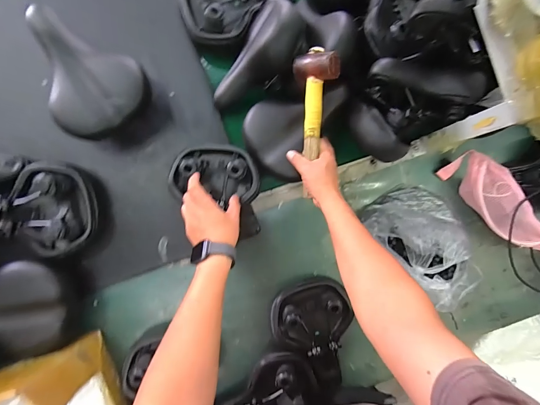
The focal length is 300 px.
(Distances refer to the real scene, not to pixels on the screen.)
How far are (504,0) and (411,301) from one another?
0.44 m

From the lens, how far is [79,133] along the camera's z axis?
58.2cm

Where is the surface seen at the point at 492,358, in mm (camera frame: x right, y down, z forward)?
(688, 483, 878)

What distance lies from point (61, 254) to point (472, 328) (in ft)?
3.12

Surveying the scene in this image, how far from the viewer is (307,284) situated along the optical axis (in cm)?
67.8

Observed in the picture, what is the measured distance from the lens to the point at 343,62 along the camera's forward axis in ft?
2.01

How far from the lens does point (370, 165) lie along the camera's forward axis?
2.375ft

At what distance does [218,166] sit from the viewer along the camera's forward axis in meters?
0.61

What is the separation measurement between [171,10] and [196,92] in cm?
20.1

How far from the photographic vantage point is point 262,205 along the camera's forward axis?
27.77 inches

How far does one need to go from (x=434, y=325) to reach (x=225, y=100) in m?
0.58

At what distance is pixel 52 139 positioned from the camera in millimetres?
737

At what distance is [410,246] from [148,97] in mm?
624

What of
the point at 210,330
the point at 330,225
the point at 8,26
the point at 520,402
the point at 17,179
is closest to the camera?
the point at 520,402

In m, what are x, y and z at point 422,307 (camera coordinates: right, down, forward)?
(0.200, 0.137, 0.380)

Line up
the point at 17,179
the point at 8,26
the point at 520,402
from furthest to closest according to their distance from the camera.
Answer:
the point at 8,26 → the point at 17,179 → the point at 520,402

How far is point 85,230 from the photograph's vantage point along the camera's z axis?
0.63 m

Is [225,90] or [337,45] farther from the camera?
[225,90]

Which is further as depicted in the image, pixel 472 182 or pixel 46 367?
pixel 472 182

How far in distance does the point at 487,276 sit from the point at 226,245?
680 mm

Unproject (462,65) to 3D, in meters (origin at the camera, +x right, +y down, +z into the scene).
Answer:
(0.363, -0.257, 0.547)

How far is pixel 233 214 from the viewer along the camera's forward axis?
1.878 ft

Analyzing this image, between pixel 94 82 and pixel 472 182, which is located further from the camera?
pixel 472 182
